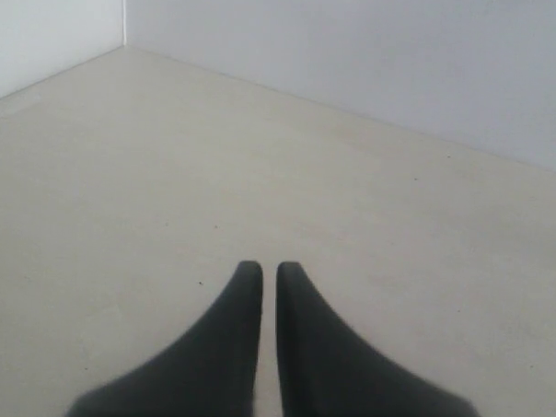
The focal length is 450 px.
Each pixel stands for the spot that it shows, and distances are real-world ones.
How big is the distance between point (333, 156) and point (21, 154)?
344mm

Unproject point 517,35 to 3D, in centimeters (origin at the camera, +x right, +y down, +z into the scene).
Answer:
(29.1, -21.1, 54.9)

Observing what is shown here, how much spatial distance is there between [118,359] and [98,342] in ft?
0.06

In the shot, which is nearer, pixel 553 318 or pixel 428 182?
pixel 553 318

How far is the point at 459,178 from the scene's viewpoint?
572 mm

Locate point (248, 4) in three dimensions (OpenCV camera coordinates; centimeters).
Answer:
(-4.2, -28.8, 63.1)

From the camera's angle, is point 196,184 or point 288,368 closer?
point 288,368

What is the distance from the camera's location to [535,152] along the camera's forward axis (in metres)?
0.62

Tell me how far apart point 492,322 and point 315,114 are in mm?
377

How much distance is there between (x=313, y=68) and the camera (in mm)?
654

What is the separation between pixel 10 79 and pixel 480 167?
1.990 ft

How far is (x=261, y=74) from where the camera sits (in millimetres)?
685

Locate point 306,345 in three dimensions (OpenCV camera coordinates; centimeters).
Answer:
(0.5, 2.2, 7.5)

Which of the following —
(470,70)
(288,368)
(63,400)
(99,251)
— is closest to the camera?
(288,368)

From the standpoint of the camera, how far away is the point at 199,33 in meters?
0.68

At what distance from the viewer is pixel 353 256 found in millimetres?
417

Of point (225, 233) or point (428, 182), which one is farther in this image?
point (428, 182)

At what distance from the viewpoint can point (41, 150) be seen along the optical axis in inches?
18.41

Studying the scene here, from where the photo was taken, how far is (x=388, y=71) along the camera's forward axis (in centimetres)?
62.2

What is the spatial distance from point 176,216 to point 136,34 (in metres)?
0.43

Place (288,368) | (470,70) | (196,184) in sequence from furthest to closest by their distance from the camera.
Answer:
(470,70) → (196,184) → (288,368)

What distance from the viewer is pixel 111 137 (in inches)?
20.11

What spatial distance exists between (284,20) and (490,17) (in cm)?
26.2
